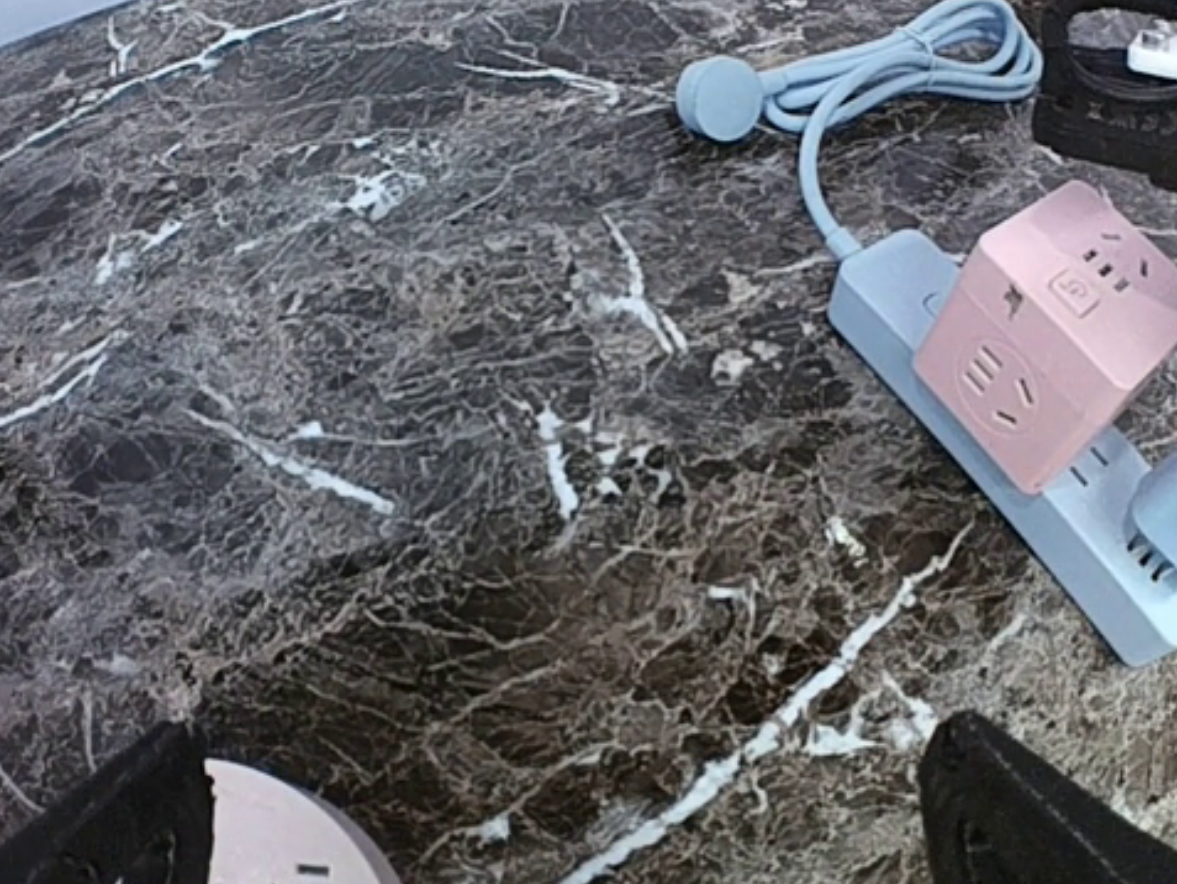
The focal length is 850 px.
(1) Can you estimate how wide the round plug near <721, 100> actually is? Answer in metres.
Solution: Close to 0.038 m.
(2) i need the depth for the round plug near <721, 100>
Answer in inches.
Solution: 13.6 in, roughly.
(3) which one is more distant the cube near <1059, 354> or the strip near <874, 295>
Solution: Probably the strip.
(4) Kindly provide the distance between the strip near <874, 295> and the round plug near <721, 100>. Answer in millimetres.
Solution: Best guess: 119 mm.
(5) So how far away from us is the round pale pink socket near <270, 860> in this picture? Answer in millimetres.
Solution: About 165 mm.
